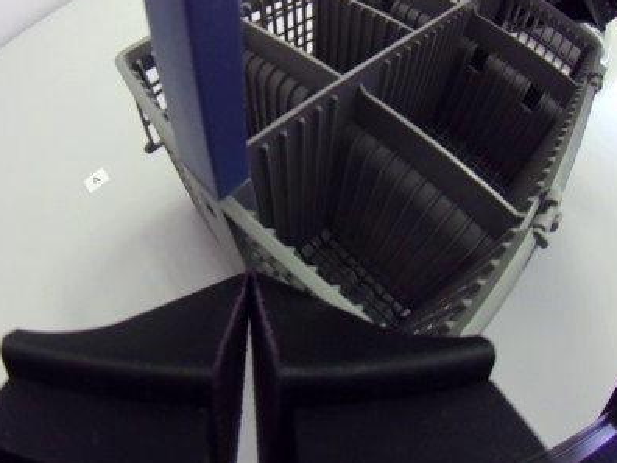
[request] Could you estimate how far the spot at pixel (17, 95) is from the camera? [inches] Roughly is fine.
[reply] 10 in.
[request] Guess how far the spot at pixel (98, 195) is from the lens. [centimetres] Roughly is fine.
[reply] 22 cm.
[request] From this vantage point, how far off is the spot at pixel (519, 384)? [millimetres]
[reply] 174 mm.
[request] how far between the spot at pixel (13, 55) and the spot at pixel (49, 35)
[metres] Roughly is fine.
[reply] 0.06 m.
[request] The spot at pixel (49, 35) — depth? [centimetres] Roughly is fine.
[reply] 31 cm.
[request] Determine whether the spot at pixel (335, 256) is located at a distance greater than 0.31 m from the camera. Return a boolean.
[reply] False
